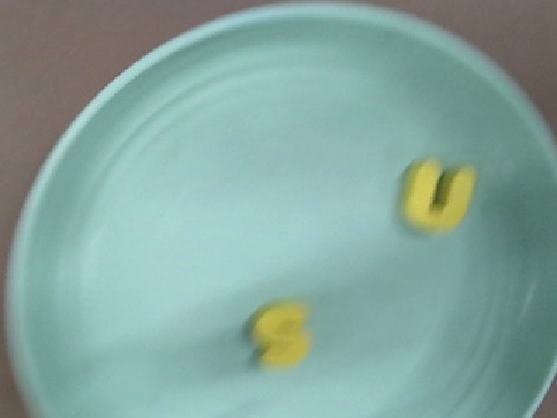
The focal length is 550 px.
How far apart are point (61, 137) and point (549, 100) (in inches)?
7.06

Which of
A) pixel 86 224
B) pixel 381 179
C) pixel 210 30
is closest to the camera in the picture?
pixel 210 30

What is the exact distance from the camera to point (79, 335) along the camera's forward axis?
0.19 m

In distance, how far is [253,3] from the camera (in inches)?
7.42

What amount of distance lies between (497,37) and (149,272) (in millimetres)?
152

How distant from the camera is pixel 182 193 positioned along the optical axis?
0.19m

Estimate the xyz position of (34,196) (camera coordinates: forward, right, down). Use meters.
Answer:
(0.163, -0.074, -0.004)

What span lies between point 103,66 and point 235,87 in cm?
4.5

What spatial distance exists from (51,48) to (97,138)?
37 millimetres

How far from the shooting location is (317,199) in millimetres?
201

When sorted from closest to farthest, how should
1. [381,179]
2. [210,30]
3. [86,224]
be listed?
[210,30] → [86,224] → [381,179]

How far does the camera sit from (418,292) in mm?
213

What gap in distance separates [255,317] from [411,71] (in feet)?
0.34

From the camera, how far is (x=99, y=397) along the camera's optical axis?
0.19m

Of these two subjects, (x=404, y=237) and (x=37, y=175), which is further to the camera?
(x=404, y=237)

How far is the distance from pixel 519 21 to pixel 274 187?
0.352 ft

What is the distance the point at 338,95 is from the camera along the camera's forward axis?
19.3 centimetres

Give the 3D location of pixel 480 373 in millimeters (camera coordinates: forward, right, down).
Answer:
(215, 81, 66)

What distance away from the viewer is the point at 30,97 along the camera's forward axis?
18.2 centimetres

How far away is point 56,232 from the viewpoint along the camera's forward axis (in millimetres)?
175

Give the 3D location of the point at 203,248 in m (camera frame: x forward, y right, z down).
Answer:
(0.197, -0.027, 0.014)

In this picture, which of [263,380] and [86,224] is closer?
[86,224]
